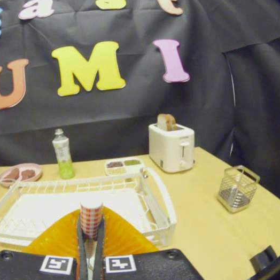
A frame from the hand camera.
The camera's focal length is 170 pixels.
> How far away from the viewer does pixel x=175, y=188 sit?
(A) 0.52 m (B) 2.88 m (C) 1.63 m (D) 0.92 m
(A)
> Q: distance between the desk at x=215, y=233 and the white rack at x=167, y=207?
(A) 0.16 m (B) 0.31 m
(A)
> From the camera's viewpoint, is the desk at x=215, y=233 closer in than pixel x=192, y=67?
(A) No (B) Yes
(B)
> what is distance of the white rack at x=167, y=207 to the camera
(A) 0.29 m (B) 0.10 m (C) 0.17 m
(A)
